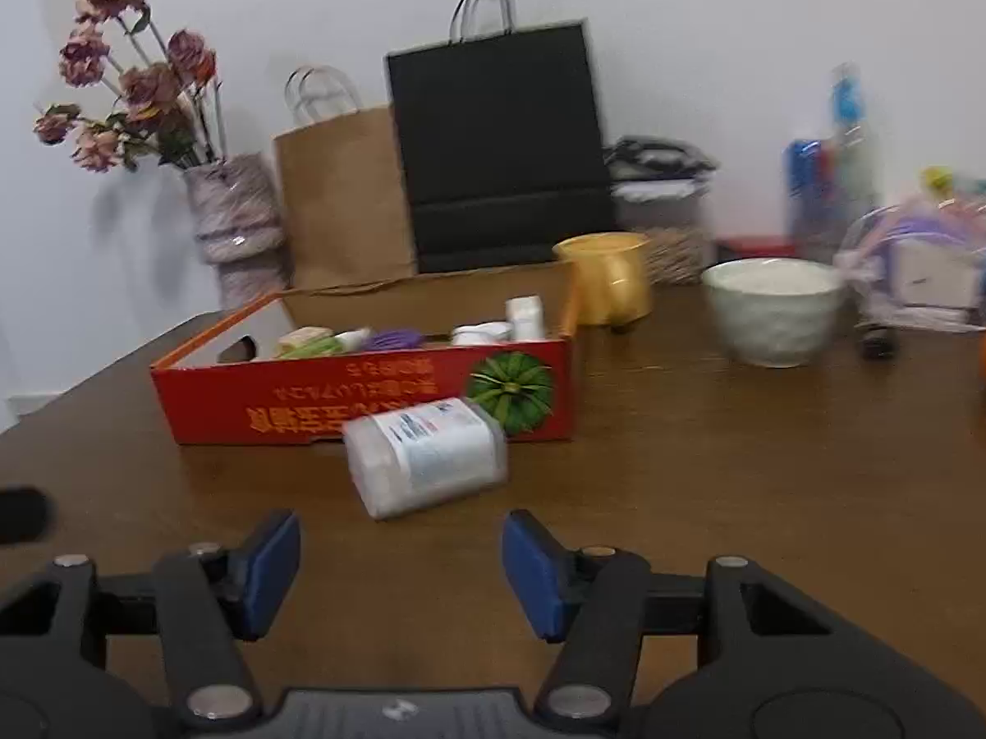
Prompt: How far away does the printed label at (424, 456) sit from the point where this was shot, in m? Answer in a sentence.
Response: The camera is separated from the printed label at (424, 456) by 0.338 m.

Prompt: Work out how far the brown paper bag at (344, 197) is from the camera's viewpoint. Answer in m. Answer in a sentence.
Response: The brown paper bag at (344, 197) appears at a camera distance of 0.816 m.

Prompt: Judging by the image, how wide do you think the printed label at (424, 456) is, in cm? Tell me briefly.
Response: The printed label at (424, 456) is roughly 5.5 cm across.

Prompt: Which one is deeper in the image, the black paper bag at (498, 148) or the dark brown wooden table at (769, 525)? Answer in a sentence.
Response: In this photo, of the dark brown wooden table at (769, 525) and the black paper bag at (498, 148), the more distant one is the black paper bag.

